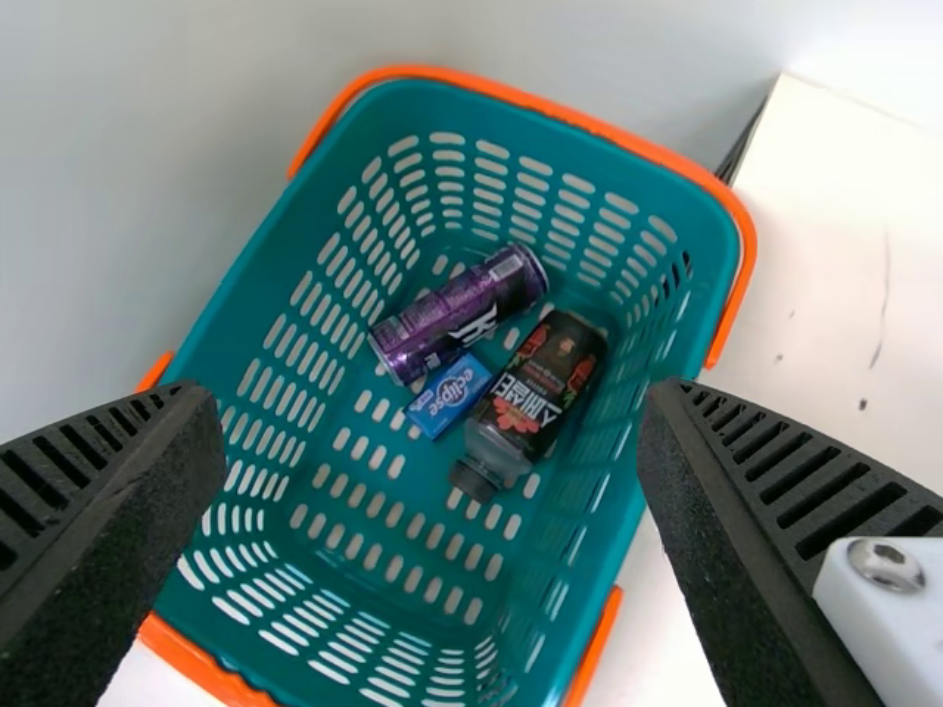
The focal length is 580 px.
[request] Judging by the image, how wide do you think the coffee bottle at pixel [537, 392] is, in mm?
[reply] I'd say 61 millimetres.
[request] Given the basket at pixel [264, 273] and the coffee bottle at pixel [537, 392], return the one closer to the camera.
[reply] That would be the basket.
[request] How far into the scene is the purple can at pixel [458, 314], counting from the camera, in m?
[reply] It's 0.465 metres away.
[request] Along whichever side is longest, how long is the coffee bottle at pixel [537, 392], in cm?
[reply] Roughly 15.9 centimetres.
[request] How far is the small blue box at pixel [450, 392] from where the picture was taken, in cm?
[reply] Roughly 48.0 centimetres.
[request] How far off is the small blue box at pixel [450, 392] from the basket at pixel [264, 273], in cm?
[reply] About 19.3 centimetres, straight-line.
